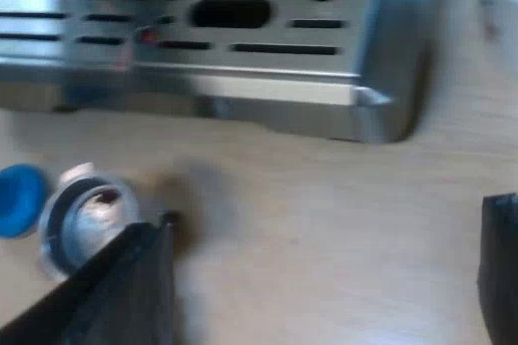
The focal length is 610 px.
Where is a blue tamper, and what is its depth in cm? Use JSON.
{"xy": [11, 200], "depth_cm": 41.8}
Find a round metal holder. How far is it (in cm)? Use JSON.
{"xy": [86, 215], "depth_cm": 35.5}
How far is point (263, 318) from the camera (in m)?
0.354
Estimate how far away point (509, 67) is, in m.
0.345
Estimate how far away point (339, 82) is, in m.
0.324
